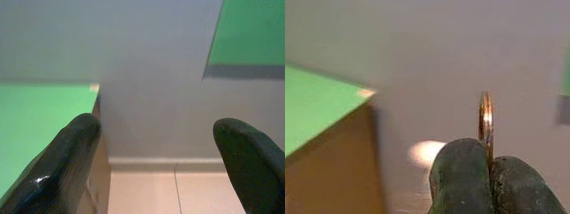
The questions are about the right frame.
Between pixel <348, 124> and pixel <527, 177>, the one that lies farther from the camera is pixel <348, 124>.
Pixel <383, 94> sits 70cm from the camera.
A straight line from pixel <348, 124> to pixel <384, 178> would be 20cm long.
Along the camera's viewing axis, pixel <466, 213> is 6cm out.
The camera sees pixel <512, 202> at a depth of 7cm.
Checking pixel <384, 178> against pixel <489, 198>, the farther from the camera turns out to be pixel <384, 178>.
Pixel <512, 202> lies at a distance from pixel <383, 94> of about 64cm.
